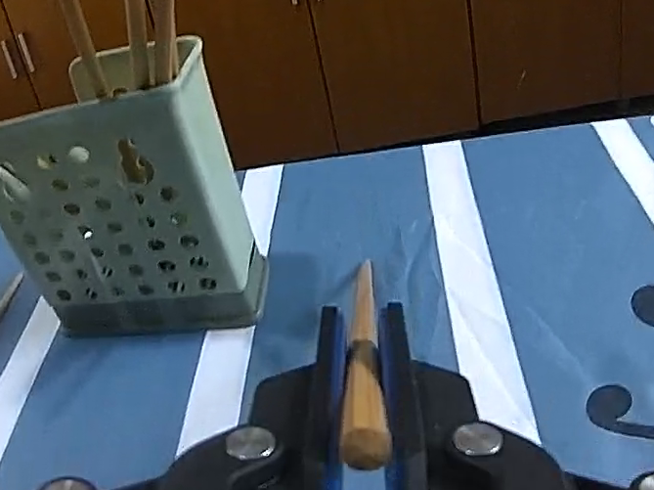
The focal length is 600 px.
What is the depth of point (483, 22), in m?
1.42
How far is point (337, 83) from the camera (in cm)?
147.4
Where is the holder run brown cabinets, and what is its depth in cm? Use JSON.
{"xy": [365, 1], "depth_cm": 137.0}
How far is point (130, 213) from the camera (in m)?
0.27
